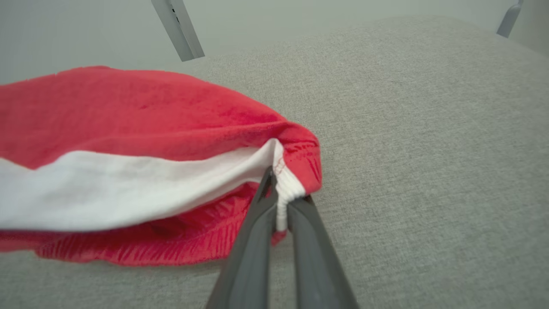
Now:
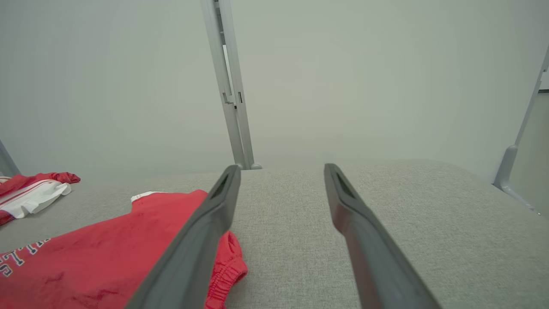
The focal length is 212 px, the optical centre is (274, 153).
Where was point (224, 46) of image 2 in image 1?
out of view
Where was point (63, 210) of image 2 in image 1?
out of view
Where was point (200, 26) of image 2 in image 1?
out of view
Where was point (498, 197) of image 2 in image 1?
[507, 43]
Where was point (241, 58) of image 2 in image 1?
out of view
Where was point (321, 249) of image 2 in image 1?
hidden
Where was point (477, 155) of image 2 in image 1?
[473, 20]
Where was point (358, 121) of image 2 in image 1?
out of view
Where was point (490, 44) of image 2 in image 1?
out of view
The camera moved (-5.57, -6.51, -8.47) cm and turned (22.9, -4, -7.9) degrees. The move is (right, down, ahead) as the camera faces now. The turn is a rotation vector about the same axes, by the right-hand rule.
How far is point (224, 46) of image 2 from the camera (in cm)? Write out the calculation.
Match in image 1: out of view, so can't triangulate
Depth ≈ 64.7 cm
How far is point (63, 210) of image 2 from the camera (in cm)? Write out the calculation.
Match in image 1: out of view, so can't triangulate
Depth ≈ 38.9 cm
